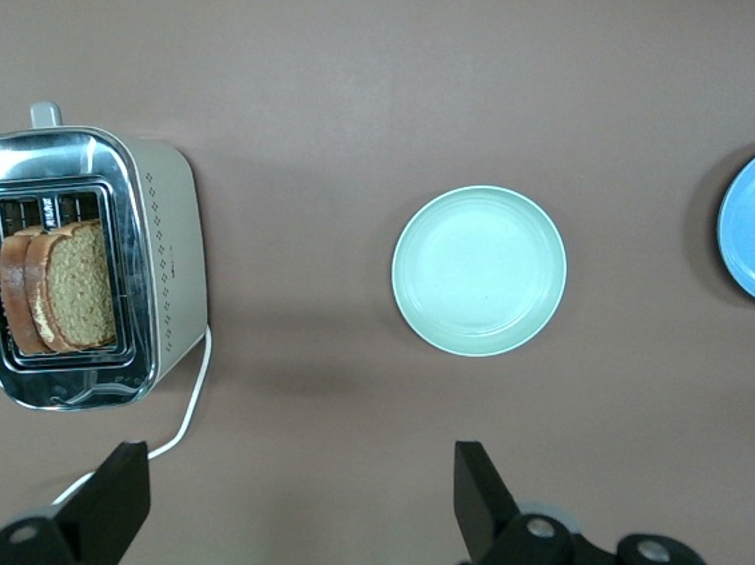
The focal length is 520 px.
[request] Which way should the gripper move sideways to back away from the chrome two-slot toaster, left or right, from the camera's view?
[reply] right
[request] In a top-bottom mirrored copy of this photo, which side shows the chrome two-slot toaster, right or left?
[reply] left
